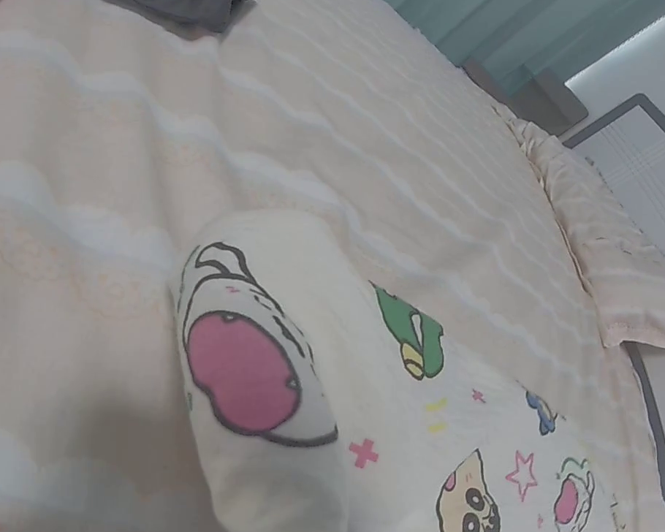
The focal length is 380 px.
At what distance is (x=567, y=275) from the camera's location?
58.9 centimetres

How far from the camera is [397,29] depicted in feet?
2.444

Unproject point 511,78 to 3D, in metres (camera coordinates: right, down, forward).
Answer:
(0.763, -0.822, 1.516)

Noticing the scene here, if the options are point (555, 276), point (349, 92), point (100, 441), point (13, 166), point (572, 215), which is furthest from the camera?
point (572, 215)

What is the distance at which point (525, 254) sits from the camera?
0.440 meters

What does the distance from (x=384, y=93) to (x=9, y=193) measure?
0.369 meters

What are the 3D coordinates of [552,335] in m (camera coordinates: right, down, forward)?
(0.239, 0.067, 0.375)

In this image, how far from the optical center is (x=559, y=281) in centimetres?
51.9

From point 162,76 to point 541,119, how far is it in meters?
1.590

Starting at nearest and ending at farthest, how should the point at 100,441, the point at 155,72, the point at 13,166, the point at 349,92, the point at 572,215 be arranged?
the point at 100,441 < the point at 13,166 < the point at 155,72 < the point at 349,92 < the point at 572,215

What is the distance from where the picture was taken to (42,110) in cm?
12.1

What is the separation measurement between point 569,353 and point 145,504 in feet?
1.504

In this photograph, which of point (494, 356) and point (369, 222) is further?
point (494, 356)

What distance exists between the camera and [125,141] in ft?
0.454

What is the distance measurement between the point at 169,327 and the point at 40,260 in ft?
0.147

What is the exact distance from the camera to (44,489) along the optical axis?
0.065 meters

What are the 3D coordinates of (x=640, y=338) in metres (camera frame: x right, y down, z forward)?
(0.655, 0.122, 0.671)

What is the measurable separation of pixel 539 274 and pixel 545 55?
1.446 metres

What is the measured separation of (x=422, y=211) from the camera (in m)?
0.284

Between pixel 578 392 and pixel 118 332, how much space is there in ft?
1.444

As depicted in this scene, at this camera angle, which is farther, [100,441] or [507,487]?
[507,487]

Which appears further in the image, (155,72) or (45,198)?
(155,72)

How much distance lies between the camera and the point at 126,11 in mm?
190
